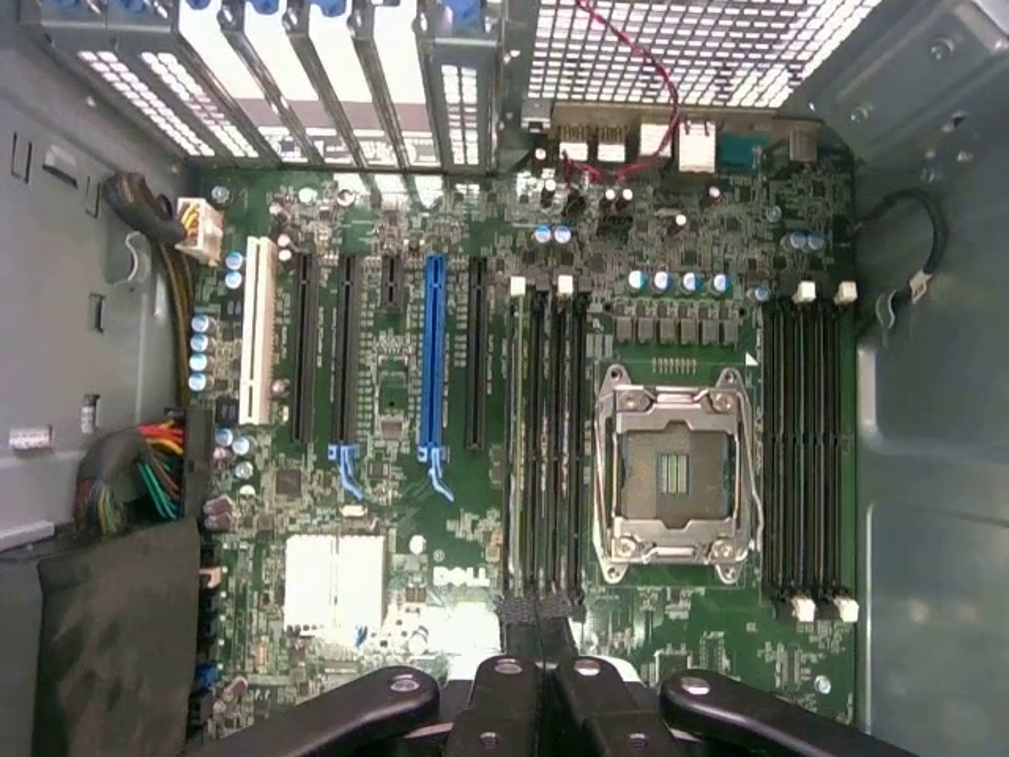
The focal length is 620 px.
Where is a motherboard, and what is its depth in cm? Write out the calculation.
Location: (492, 393)
Edges: (216, 450), (851, 435)
Size in the image = sqrt((851 - 216)^2 + (450 - 435)^2) = 635 px
Actual size ≈ 30.5 cm
Depth = focal length * actual size / size in the image = 620 * 30.5 / 635 = 29.8 cm
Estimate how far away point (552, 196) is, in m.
0.307
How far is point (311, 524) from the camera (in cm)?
29.5
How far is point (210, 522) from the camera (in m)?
0.282
